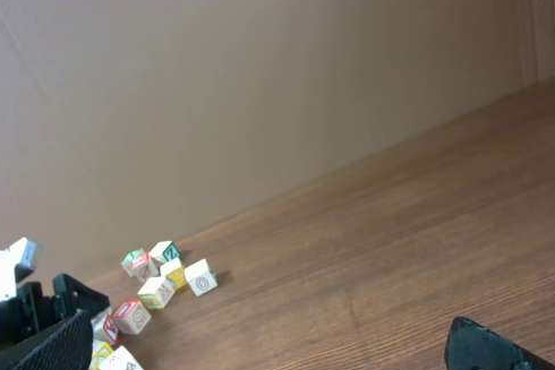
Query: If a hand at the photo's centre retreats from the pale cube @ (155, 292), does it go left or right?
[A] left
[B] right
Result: B
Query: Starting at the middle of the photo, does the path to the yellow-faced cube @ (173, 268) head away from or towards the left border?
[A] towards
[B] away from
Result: A
